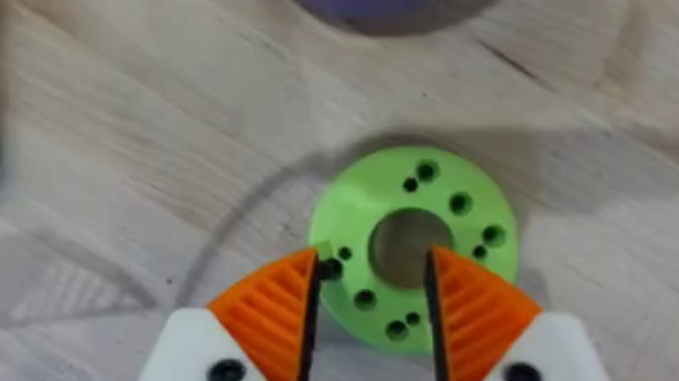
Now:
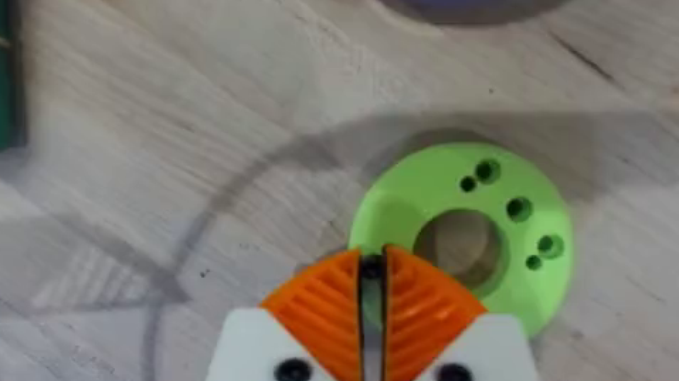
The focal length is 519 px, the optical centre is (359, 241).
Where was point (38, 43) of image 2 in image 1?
[6, 73]
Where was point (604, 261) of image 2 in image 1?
[542, 248]
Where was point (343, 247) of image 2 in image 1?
[299, 248]
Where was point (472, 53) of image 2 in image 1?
[405, 61]
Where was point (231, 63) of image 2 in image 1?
[184, 82]
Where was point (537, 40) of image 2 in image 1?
[465, 46]
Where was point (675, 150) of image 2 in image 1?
[601, 141]
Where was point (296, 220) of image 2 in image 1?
[252, 225]
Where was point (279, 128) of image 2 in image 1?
[232, 140]
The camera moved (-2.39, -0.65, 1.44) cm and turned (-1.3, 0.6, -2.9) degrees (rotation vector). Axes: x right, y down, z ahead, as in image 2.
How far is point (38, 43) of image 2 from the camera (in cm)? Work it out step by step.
Match in image 1: (6, 73)
Lens distortion: small
Without the rotation = (6, 73) rotated by (1.3, -0.6, 2.9) degrees = (5, 41)
Disparity in x = 5 − 38 = -33 px
Pixels from centre = 5 − 359 = -354 px
Depth = (focal length × move right − pixels from centre × move ahead) / disparity = (519 × (-2.39) − (-354) × 1.44) / (-33) = (-1240.41 − (-509.76)) / (-33) = -730.65 / (-33) = 22.1 cm
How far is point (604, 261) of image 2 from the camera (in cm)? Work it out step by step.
Match in image 1: (542, 248)
Lens distortion: small
Without the rotation = (542, 248) rotated by (1.3, -0.6, 2.9) degrees = (536, 245)
Disparity in x = 536 − 604 = -68 px
Pixels from centre = 536 − 359 = 177 px
Depth = (focal length × move right − pixels from centre × move ahead) / disparity = (519 × (-2.39) − 177 × 1.44) / (-68) = (-1240.41 − 254.88) / (-68) = -1495.29 / (-68) = 22.0 cm
